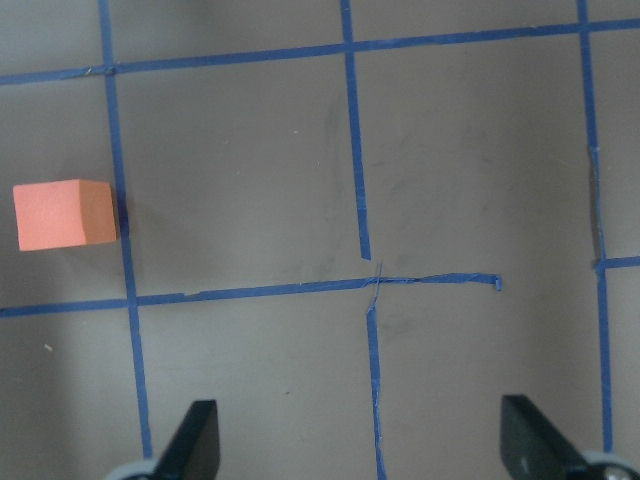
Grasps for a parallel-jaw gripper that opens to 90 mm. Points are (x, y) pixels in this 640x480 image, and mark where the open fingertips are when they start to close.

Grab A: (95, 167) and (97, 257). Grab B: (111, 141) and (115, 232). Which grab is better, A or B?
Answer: A

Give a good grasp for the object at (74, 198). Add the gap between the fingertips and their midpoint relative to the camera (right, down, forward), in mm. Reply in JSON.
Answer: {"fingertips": [[66, 173], [75, 256]], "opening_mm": 80, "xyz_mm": [-241, -25, 445]}

